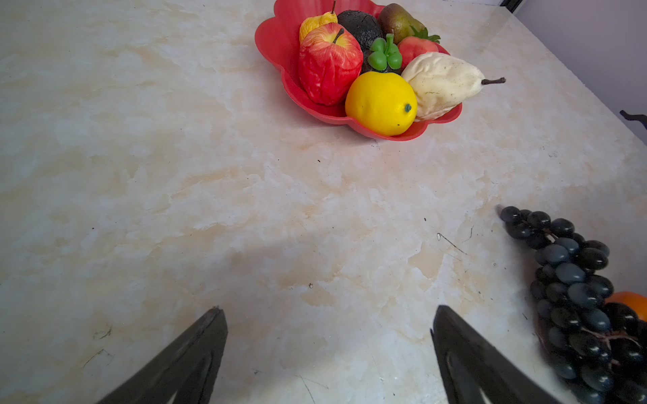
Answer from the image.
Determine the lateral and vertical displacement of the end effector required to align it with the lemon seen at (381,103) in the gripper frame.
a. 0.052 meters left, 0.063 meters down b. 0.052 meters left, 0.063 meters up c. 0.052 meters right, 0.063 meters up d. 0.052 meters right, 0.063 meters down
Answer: c
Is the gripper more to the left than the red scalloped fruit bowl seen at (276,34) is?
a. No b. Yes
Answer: a
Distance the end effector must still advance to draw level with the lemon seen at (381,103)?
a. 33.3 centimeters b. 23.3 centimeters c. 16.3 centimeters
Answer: c
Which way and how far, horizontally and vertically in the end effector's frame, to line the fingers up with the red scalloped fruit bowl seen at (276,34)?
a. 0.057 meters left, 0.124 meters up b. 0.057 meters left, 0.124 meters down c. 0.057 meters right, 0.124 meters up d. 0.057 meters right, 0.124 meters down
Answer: a
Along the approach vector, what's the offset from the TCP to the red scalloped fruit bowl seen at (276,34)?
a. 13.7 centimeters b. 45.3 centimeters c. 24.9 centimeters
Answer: c
